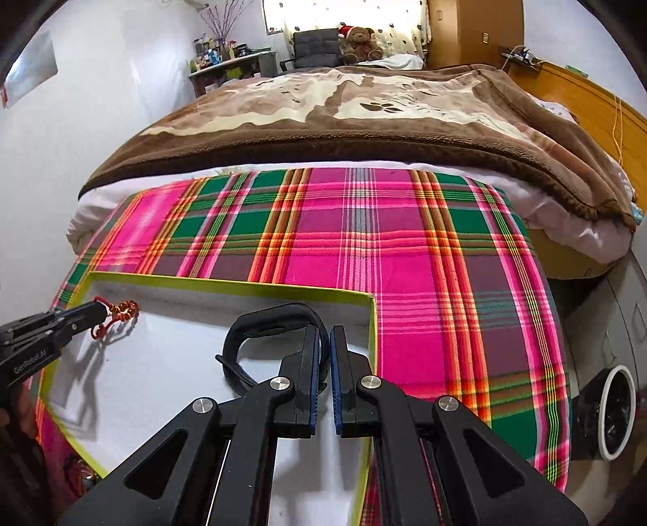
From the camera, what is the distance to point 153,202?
287 mm

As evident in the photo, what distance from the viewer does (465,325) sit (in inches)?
5.63

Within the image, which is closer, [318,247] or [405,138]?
[318,247]

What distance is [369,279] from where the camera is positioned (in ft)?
0.58

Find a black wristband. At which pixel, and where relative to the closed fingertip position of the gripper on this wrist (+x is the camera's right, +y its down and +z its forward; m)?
(267, 324), offset (-0.032, -0.006, 0.009)

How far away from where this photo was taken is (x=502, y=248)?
0.573 ft

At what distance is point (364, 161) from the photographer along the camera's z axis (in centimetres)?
35.8

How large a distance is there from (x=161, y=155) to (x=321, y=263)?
19.82 inches

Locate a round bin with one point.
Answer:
(615,413)

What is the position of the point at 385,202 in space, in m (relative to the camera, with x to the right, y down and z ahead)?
(0.060, -0.065, 0.223)

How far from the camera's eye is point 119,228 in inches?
10.52

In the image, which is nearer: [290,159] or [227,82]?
[290,159]

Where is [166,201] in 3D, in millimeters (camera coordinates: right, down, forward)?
(-210, -94, 280)

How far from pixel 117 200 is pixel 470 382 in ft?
2.25

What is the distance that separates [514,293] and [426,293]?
0.08m

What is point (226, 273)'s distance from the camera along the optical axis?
0.19m

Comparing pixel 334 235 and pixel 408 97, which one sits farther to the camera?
pixel 408 97

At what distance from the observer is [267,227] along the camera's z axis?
0.725 ft

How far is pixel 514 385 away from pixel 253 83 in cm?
171.9
